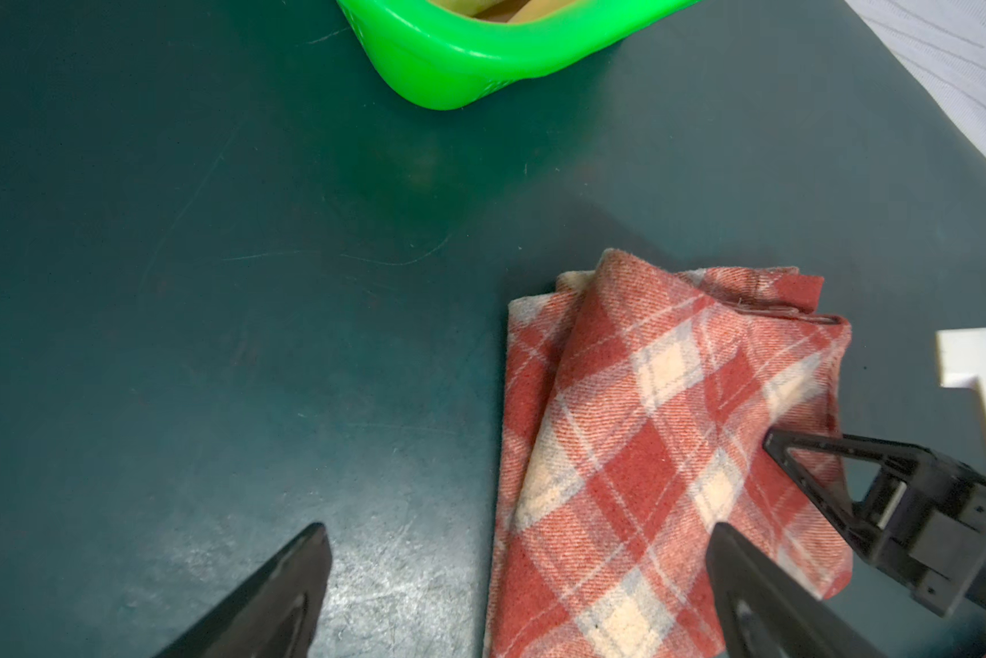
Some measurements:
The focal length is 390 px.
Tell me: right or left, which way does the cloth seen at [657, 365] have to move to be centred across the width of the photo?
left

right or left: where does the cloth seen at [657, 365] have to go to get to the green basket seen at [444, 58]?
left

If the gripper moves 2in straight forward, do its fingertips overshoot the position level with the cloth seen at [657, 365]?
no

The green basket seen at [444, 58] remains still. In the picture, must the cloth seen at [657, 365] travel down or up to get to it?
up

